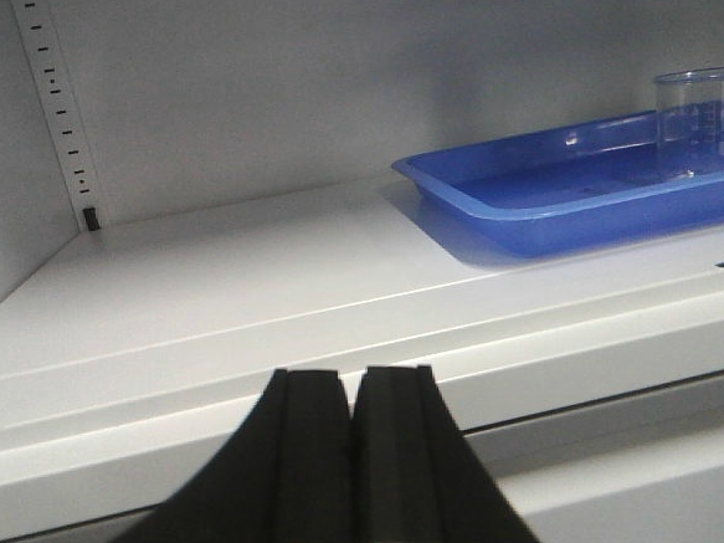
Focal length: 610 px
<question>Estimate the distance from the camera to the spot at [364, 19]. Use centimetres.</question>
<answer>62.0 cm</answer>
<question>Compute the depth of the spot at [523, 383] in camera coordinates. Use centimetres.</question>
<answer>25.0 cm</answer>
<question>How far are the spot at [168, 342] and the spot at [175, 467] from each other? Use centimetres.</question>
<answer>9.1 cm</answer>
